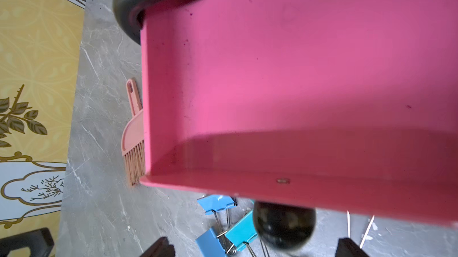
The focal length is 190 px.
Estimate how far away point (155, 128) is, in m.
0.122
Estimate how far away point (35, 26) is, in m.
0.494
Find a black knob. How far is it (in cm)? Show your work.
Location: (284, 225)
Edges: (253, 223), (313, 232)
Apparent size = √((313 - 253)² + (232 - 223)²) = 61 px
True size ≈ 2.8 cm
Distance = focal length × true size / apparent size = 190 × 2.8 / 61 = 8.7 cm
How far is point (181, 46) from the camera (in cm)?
13.6
